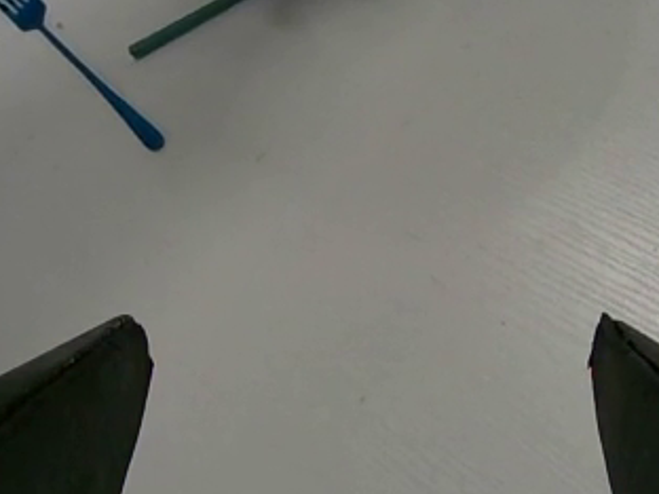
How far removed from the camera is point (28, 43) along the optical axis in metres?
0.562

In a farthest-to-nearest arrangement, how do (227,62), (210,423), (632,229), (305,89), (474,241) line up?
(227,62) > (305,89) > (210,423) > (474,241) > (632,229)

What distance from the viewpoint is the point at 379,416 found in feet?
1.208

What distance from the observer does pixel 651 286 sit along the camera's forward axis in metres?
0.333

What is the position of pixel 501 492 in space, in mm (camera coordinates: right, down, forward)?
(71, 101, 334)

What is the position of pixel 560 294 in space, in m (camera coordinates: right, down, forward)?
(0.100, 0.020, 0.349)

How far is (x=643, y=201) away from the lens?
0.346 metres

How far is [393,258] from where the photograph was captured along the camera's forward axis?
39.0cm

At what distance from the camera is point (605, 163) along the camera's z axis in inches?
14.12

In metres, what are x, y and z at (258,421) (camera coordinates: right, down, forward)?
(-0.033, 0.082, 0.394)

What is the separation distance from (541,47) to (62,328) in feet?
0.969

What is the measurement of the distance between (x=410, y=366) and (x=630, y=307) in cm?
9.9

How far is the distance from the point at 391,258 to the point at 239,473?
0.403 ft

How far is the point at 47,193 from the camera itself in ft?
1.666

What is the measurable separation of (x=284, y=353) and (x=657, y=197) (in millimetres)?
186

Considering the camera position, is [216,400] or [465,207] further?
[216,400]

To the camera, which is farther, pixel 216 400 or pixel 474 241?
pixel 216 400

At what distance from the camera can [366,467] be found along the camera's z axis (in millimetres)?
363

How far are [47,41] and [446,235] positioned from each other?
0.320 meters

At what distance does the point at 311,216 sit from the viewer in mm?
418

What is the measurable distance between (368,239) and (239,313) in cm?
7.6

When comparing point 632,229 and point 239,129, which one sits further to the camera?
point 239,129

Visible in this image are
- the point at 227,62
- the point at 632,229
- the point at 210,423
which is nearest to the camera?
the point at 632,229
